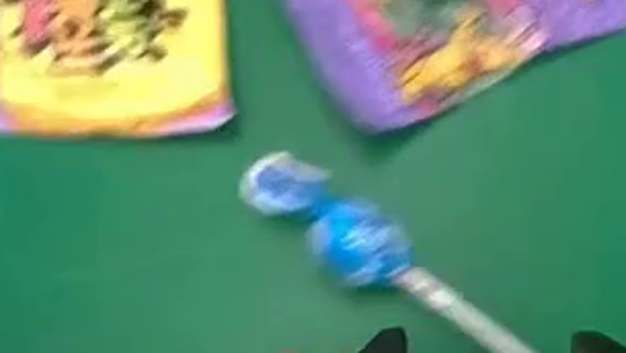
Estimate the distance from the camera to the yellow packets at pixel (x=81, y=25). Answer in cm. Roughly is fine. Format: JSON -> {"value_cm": 18}
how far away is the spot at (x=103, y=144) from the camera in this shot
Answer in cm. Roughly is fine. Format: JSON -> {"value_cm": 18}
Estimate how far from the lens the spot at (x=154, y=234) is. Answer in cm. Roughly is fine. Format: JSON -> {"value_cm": 17}
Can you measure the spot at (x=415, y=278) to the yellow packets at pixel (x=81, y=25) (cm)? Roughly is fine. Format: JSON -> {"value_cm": 10}
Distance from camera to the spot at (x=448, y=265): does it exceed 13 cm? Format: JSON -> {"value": true}
